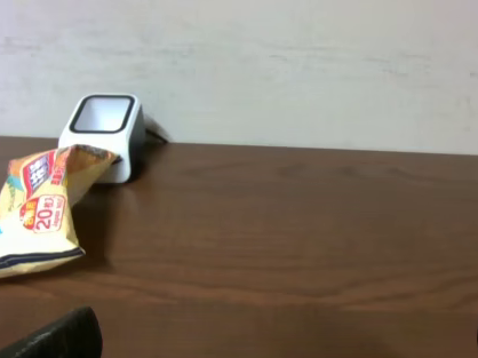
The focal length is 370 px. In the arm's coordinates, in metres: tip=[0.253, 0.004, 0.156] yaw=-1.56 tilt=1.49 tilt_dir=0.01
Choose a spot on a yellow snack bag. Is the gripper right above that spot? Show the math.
Yellow snack bag: pixel (24, 241)
Spot straight below the gripper: below the picture
Offset right in the picture: about -0.211 m
Offset up in the picture: about 0.181 m
Picture right, in the arm's axes = (cos(yaw), sin(yaw)) = (cos(-1.56), sin(-1.56)) = (0.011, -1.000)
Picture up, in the arm's axes = (-sin(yaw), cos(yaw)) = (1.000, 0.011)
Move = offset right * picture right + offset up * picture up = -0.211 * (0.011, -1.000) + 0.181 * (1.000, 0.011) = (0.179, 0.213) m
New position = tip + move = (0.253, 0.004) + (0.179, 0.213) = (0.432, 0.217) m
Length of the move = sqrt(0.179^2 + 0.213^2) = 0.278 m
Lined up (within 0.02 m)? 0.278 >= 0.02, so no
